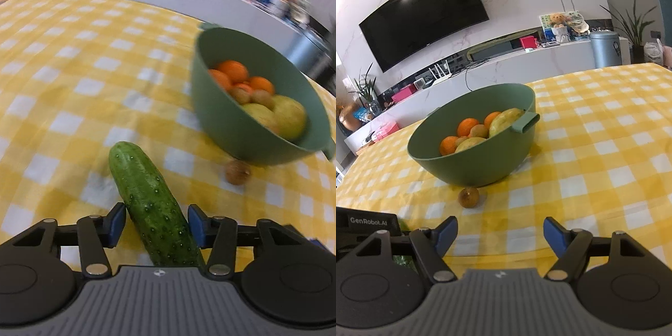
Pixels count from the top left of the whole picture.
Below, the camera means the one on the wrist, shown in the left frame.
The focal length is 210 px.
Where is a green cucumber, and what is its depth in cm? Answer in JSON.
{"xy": [147, 199], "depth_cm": 14.0}
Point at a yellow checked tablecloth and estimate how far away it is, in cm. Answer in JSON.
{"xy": [46, 97], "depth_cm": 20.6}
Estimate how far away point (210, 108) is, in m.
0.188
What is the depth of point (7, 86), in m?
0.201
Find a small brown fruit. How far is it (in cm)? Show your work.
Pixel: (237, 173)
Opposite edges: (224, 167), (248, 179)
Size in pixels = sqrt((248 - 224)^2 + (179 - 167)^2) = 27 px
Real size ≈ 2.7 cm
Distance from the camera = focal length * real size / size in pixels = 210 * 2.7 / 27 = 21.0 cm
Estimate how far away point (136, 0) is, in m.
1.258
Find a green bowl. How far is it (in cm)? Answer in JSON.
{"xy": [217, 117], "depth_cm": 18.4}
